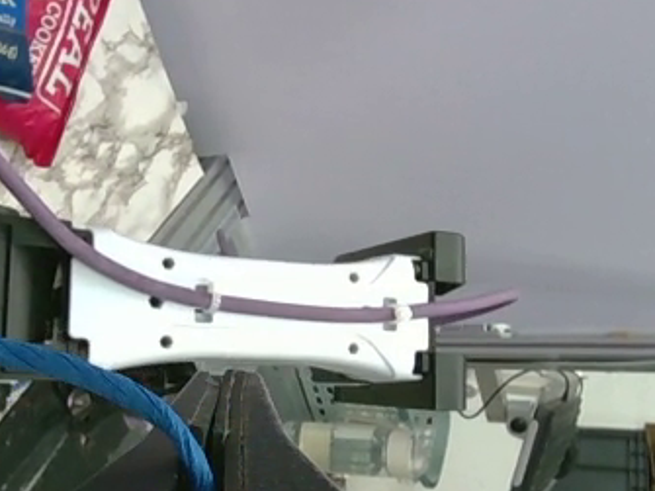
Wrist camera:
In this photo, of pixel (x=581, y=0) and pixel (x=356, y=161), the more distant one is pixel (x=356, y=161).
In this image, the depth of pixel (x=372, y=122) is roughly 34.5 inches.
Of the two, pixel (x=612, y=196) and pixel (x=587, y=482), the farther is pixel (x=587, y=482).
Pixel (x=173, y=480) has a depth from the camera of 3.5 inches.
The distance between the camera and pixel (x=556, y=462) comes out to 42.1 inches.
